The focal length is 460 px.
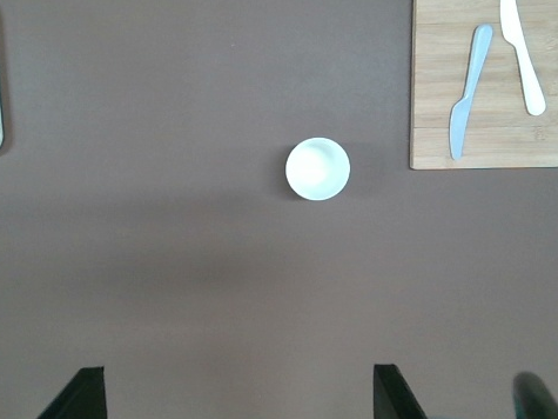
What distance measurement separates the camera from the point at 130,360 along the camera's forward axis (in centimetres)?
68.7

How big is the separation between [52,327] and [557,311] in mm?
747

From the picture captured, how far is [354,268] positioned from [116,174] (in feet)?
1.192

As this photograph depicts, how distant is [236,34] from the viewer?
0.603 metres

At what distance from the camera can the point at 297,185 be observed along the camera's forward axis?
1.938 ft

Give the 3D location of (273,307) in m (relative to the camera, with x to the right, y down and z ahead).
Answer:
(-0.009, 0.144, 0.667)

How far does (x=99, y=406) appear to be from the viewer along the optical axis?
145 millimetres

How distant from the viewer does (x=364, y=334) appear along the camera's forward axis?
2.202 ft

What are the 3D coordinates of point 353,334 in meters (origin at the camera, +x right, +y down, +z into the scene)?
(0.109, 0.184, 0.672)

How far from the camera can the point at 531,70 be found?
59.2 cm

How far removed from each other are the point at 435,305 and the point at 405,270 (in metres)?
0.069

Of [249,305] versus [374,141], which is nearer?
[374,141]

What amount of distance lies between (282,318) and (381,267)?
6.34 inches

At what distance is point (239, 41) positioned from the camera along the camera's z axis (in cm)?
60.5

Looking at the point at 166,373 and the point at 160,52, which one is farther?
the point at 166,373

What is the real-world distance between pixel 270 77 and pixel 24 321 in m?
0.519

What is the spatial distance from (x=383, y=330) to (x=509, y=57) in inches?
16.10

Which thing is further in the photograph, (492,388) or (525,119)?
(492,388)

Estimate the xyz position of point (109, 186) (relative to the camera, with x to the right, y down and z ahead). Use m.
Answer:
(-0.241, -0.033, 0.642)

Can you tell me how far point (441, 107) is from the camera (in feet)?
1.977

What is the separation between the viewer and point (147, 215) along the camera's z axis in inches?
25.50
